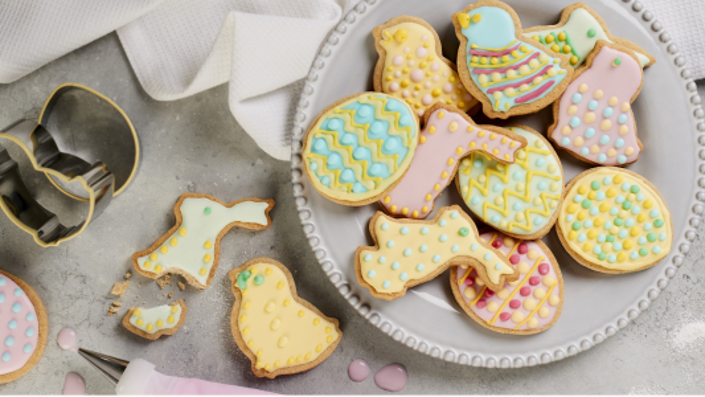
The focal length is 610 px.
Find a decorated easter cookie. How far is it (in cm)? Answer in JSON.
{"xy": [426, 253], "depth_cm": 37.3}
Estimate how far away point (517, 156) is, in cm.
37.2
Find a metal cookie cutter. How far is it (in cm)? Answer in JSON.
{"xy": [50, 167], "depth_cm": 39.4}
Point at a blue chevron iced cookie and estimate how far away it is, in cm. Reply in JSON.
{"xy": [360, 147], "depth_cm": 36.1}
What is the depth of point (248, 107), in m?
0.399
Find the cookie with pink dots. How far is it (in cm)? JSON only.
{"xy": [601, 109], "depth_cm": 37.0}
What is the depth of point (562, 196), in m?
0.381
